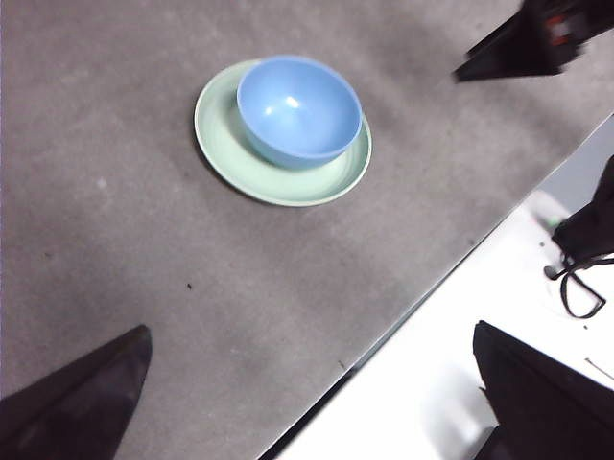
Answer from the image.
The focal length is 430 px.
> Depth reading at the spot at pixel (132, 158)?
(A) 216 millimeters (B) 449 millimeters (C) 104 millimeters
(B)
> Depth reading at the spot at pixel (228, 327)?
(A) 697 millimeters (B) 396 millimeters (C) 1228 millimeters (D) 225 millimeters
(B)
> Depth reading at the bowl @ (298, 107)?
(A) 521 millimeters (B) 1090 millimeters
(A)
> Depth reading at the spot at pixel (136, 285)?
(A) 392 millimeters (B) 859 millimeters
(A)
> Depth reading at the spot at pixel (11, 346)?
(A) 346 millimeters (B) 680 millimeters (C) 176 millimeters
(A)
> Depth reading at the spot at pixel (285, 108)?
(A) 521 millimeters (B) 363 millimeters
(A)
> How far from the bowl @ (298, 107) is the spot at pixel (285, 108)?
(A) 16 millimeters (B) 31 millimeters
(A)
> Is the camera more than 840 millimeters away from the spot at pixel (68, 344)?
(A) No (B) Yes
(A)
